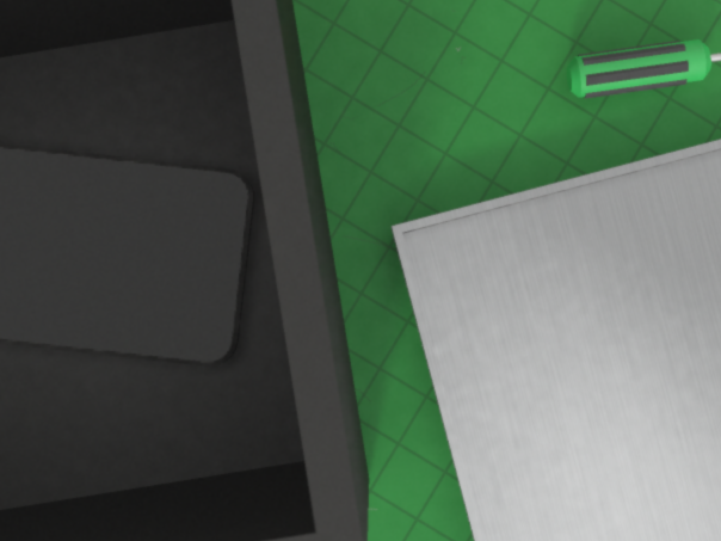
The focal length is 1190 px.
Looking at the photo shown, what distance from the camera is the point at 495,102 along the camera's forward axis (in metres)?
0.48

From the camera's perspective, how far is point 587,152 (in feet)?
1.56

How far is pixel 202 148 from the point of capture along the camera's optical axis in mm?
476

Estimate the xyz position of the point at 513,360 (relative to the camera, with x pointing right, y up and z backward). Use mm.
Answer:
(61, -35, -471)

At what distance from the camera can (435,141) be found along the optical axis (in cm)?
47.8

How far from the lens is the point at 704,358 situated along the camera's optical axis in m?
0.47

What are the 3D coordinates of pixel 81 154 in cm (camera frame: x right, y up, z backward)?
(-10.9, 4.5, -46.9)

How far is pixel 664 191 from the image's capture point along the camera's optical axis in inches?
18.62

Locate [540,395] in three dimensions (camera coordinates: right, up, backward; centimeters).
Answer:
(7.1, -5.0, -47.0)

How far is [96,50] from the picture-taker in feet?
1.57

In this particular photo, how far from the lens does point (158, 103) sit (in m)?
0.48

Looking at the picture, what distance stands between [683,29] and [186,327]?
0.23 m

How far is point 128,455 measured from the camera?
0.47 metres
